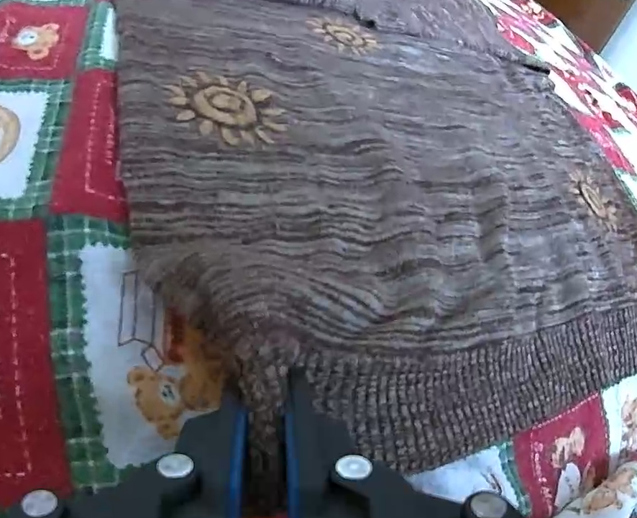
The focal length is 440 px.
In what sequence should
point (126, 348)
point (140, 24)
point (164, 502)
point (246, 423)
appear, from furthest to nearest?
point (140, 24)
point (126, 348)
point (246, 423)
point (164, 502)

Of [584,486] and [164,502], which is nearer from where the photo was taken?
[164,502]

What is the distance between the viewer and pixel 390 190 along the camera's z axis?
0.206 meters

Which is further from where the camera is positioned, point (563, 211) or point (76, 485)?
point (563, 211)

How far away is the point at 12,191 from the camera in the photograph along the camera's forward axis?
0.134 meters

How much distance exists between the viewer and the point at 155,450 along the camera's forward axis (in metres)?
0.116

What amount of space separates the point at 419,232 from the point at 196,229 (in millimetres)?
100

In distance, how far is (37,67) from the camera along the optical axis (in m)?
0.175

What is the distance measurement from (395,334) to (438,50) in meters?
0.293

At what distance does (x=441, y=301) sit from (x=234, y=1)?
10.06 inches

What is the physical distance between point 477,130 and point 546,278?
11.5 cm

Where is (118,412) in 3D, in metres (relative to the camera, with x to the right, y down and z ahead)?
(-0.059, 0.046, 0.117)

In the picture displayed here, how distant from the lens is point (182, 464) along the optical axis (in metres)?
0.071

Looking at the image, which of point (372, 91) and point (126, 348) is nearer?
point (126, 348)

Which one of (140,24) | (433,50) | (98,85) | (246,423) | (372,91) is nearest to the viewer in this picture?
(246,423)

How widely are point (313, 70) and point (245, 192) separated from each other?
120 millimetres

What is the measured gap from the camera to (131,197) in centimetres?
15.2

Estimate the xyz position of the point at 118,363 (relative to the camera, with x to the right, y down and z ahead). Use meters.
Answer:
(-0.061, 0.033, 0.123)

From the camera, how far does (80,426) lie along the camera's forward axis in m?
0.110

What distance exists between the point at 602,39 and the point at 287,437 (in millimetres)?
2859

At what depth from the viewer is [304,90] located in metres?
0.231

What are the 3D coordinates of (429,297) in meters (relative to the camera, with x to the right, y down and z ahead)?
(0.046, 0.016, 0.179)

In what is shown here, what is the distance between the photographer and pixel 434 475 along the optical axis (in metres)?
0.150
